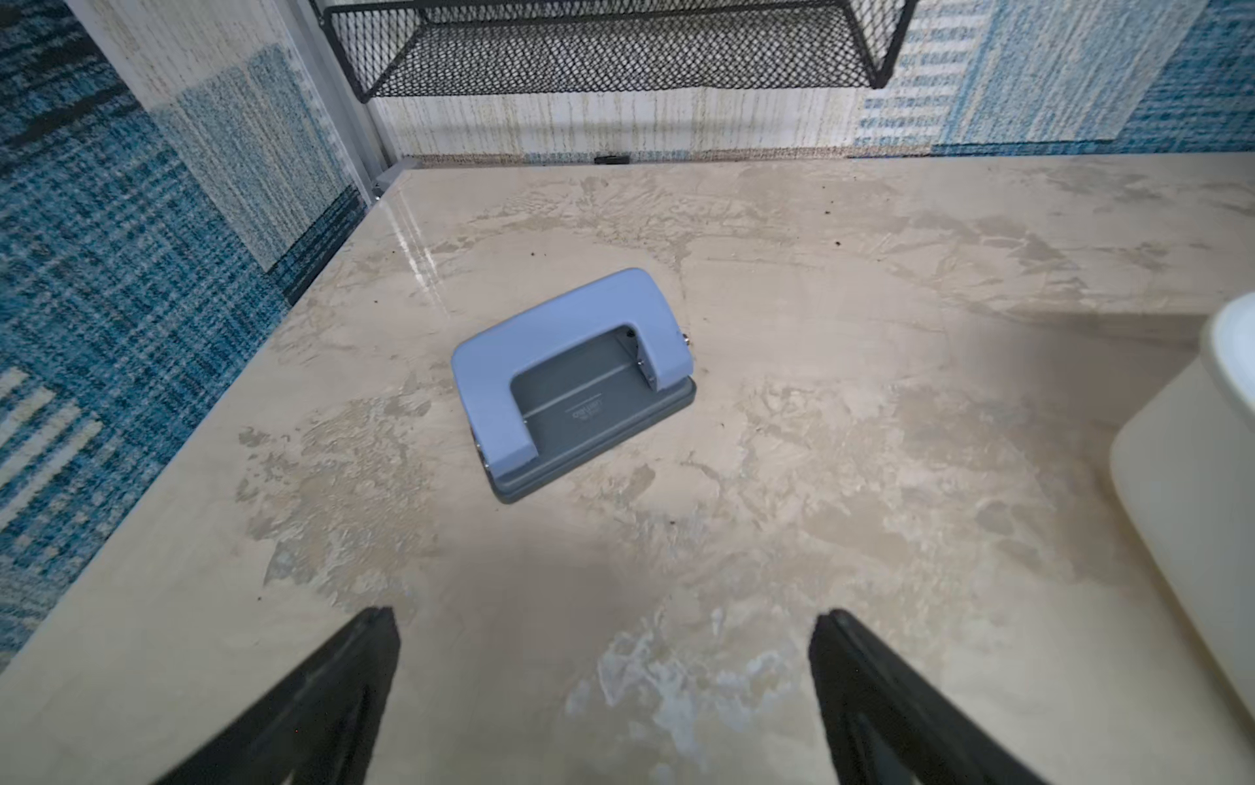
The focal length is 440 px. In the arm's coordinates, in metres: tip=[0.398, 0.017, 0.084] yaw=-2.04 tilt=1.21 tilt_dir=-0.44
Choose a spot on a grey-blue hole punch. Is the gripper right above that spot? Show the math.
Grey-blue hole punch: pixel (570, 381)
Going straight down, the gripper lands at: (623, 690)
Offset right in the picture ~ -0.022 m
Offset up in the picture ~ 0.114 m
Picture right, in the arm's axes = (cos(yaw), sin(yaw)) = (cos(-2.04), sin(-2.04)) = (-0.452, -0.892)
Picture up, in the arm's axes = (-sin(yaw), cos(yaw)) = (0.892, -0.452)
Move = offset right * picture right + offset up * picture up = -0.022 * (-0.452, -0.892) + 0.114 * (0.892, -0.452) = (0.112, -0.032) m
Target = tip + move = (0.398, 0.017) + (0.112, -0.032) = (0.510, -0.015) m
Length of the move = sqrt(0.112**2 + (-0.032)**2) = 0.116 m
Lined up (within 0.02 m)? 0.116 >= 0.02, so no
